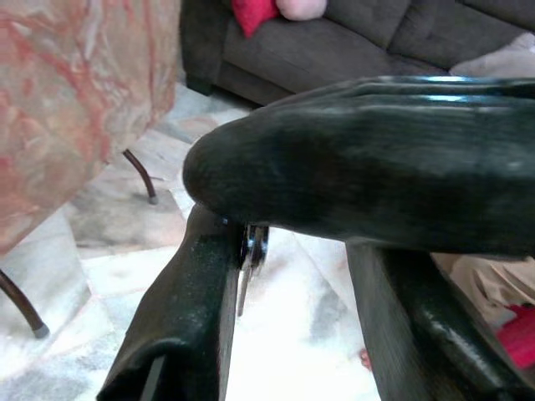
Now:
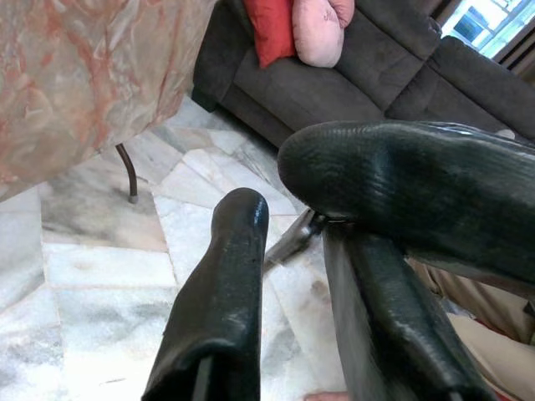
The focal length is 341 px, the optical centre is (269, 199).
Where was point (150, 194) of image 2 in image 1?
[169, 191]
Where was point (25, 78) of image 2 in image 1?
[13, 110]
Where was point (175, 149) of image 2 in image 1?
[182, 141]
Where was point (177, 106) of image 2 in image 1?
[172, 98]
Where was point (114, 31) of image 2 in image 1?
[86, 40]
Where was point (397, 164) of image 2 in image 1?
moved
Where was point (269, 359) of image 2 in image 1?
[318, 323]
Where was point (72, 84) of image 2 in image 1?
[60, 105]
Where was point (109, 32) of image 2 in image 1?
[81, 43]
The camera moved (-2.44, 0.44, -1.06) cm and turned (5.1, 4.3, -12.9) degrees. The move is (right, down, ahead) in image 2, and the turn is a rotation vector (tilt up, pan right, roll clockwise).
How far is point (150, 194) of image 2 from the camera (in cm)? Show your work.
In image 1: (169, 191)
Lens distortion: small
Without the rotation = (169, 191) rotated by (-5.1, -4.3, 12.9) degrees = (142, 196)
Parallax in x = 142 − 150 = -8 px, too small to triangulate
Depth by eye ≈ 108.5 cm
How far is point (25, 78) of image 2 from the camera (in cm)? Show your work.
In image 1: (13, 110)
Lens distortion: small
Without the rotation = (13, 110) rotated by (-5.1, -4.3, 12.9) degrees = (3, 78)
Parallax in x = 3 − 25 = -22 px
Pixels from centre = 3 − 269 = -266 px
Depth = (focal length × move right − pixels from centre × move ahead) ÷ parallax = (341 × (-2.44) − (-266) × (-1.06)) ÷ (-22) = (-832.04 − 281.96) ÷ (-22) = -1114 ÷ (-22) = 50.6 cm
